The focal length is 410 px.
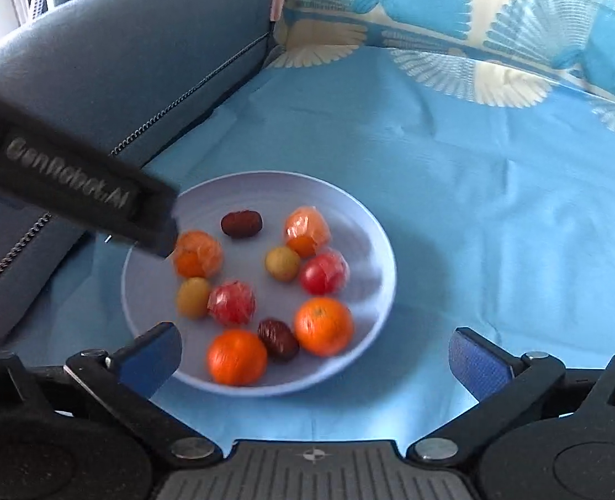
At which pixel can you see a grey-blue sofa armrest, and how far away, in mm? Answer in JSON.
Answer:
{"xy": [116, 72], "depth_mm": 344}

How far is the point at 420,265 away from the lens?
1.060 ft

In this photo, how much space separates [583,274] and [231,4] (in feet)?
1.691

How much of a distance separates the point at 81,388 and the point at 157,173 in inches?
14.08

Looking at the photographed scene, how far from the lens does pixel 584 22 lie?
42.0 centimetres

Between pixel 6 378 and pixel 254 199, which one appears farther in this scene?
pixel 254 199

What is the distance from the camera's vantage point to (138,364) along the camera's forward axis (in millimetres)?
99

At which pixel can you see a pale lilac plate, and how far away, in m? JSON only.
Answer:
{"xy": [370, 248], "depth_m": 0.310}

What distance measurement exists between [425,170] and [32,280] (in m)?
0.375

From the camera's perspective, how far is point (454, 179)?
388 millimetres

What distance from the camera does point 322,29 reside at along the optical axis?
1.901ft

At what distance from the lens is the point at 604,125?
447 mm

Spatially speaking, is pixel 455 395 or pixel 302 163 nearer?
pixel 455 395

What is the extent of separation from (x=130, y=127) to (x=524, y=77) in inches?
20.30

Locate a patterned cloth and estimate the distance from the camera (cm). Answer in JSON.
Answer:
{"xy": [513, 5], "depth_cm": 45.0}

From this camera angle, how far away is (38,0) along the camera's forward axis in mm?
519

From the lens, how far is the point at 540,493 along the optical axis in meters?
0.043

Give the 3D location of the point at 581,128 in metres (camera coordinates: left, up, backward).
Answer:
(-0.362, 0.157, -0.443)

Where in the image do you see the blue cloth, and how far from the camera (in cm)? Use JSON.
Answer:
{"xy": [541, 204], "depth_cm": 36.3}

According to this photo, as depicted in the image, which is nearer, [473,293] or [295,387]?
[295,387]

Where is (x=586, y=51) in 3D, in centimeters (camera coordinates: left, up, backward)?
(-39.9, 28.0, -44.0)
